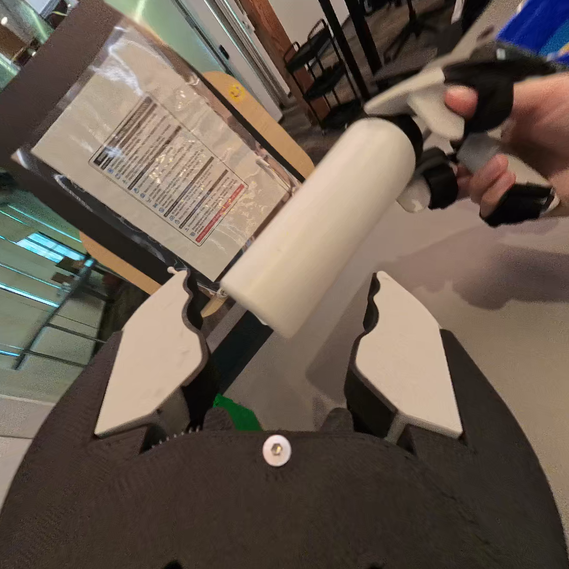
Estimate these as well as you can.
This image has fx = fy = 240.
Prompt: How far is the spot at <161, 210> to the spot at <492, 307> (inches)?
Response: around 18 inches

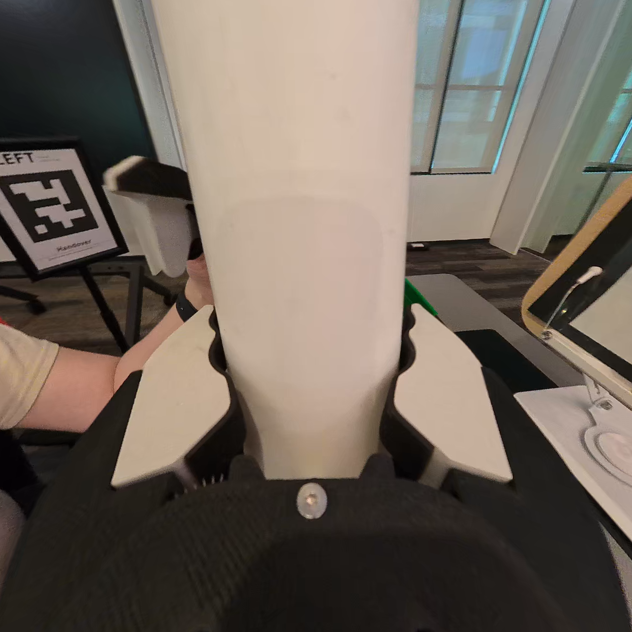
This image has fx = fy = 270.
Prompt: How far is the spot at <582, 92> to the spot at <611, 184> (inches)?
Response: around 58 inches

